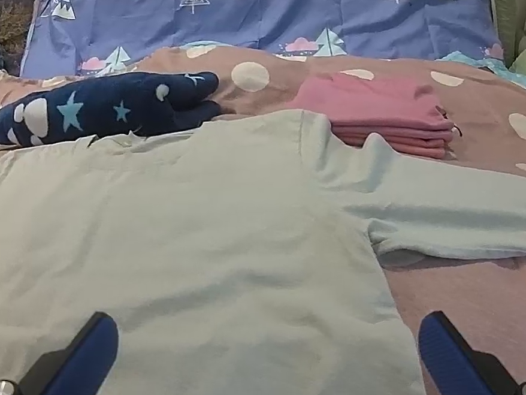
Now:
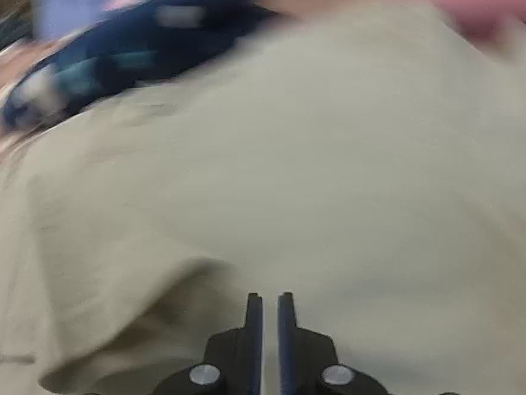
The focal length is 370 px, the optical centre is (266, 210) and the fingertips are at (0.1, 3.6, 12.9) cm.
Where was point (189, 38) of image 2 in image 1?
[160, 109]
